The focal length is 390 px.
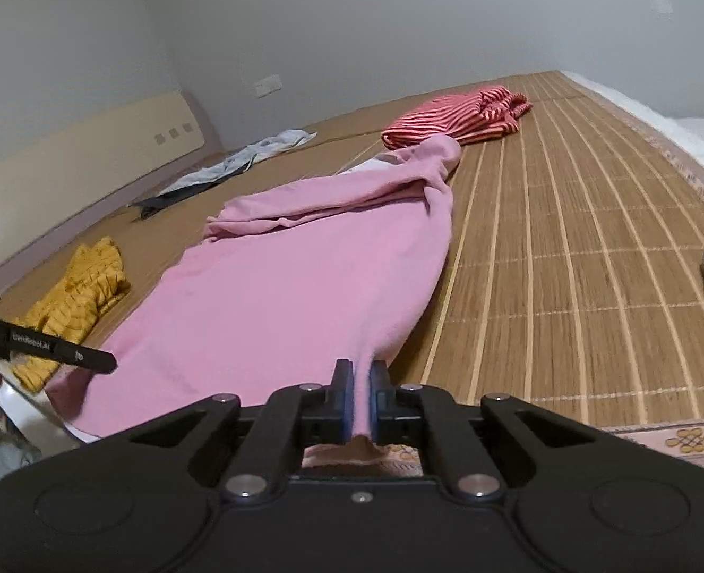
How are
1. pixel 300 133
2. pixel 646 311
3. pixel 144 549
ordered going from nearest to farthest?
pixel 144 549 < pixel 646 311 < pixel 300 133

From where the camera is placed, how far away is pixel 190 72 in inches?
80.53

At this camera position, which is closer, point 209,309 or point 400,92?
point 209,309

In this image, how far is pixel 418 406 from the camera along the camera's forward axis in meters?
0.094

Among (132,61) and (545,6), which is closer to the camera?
(545,6)

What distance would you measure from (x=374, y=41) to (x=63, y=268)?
161.7cm

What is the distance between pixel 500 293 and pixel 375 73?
1.814 m

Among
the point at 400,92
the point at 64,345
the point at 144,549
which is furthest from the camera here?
the point at 400,92

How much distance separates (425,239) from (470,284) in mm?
53

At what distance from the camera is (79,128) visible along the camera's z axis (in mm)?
1499

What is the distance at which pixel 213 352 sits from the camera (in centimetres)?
25.1

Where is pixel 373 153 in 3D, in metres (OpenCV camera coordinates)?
(0.038, -0.240, 0.691)

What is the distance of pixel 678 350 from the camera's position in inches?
5.59

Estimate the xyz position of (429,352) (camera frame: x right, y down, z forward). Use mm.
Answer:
(42, 36, 213)

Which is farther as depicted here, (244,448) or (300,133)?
(300,133)

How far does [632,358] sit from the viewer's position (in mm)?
153

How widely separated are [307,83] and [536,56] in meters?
1.151

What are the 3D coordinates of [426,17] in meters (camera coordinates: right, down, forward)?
(0.332, -1.210, 1.478)

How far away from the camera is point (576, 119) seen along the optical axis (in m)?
0.508

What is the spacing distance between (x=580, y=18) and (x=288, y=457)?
6.241 ft

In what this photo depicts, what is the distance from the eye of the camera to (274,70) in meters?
1.897

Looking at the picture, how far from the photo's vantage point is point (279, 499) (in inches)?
2.17

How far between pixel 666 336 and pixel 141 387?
31.9 cm
